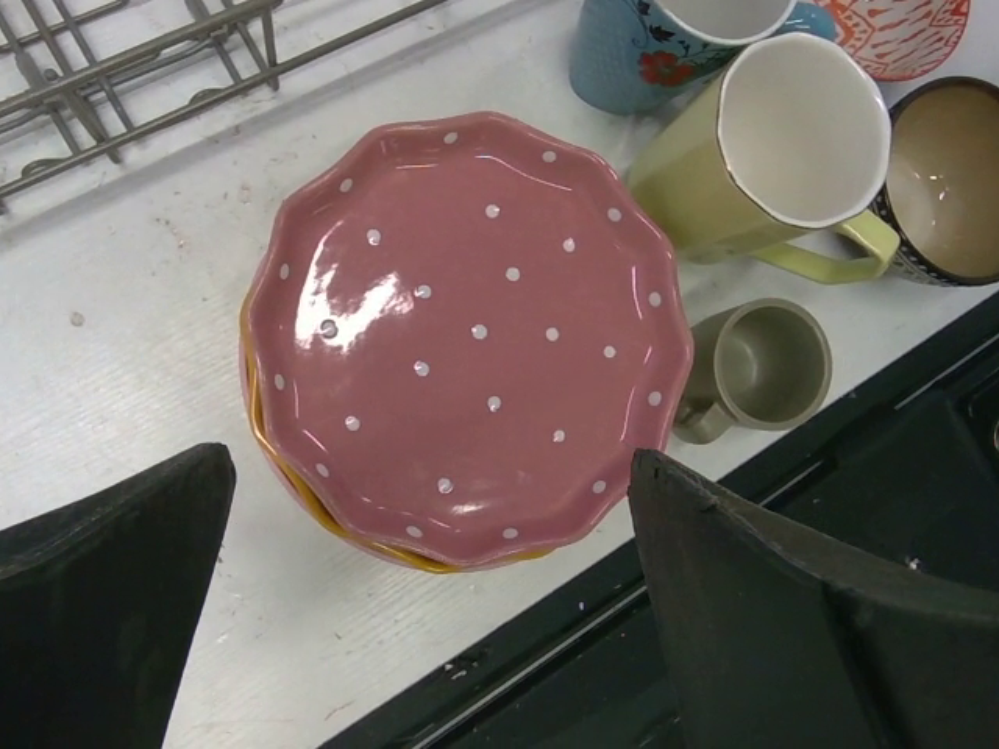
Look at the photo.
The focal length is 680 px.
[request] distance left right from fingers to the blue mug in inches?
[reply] Right 3.6 in
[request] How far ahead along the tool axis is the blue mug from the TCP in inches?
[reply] 8.7 in
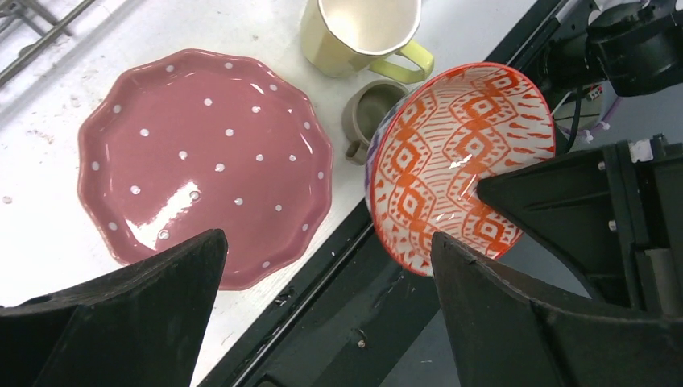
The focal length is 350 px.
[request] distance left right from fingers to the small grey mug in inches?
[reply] Right 1.5 in
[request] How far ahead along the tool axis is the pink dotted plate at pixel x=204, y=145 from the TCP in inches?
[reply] 5.4 in
